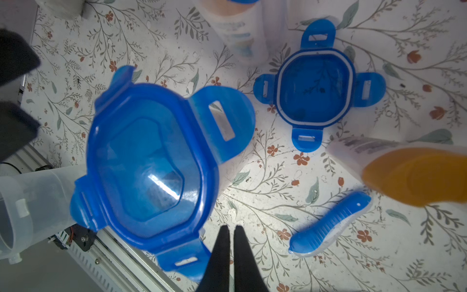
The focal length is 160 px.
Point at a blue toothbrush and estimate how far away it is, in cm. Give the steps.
Location: (312, 240)
Endpoints: (293, 253), (371, 197)
Apparent size = √((371 − 293)² + (253 − 197)²) = 96 px
Physical size ≈ 10.4 cm
Distance = focal length × physical size / apparent size = 160 × 10.4 / 96 = 17.3 cm
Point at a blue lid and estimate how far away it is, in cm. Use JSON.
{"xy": [312, 92], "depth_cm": 19.0}
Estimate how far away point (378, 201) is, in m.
0.181
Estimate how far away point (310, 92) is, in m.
0.190
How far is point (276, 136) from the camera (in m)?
0.208
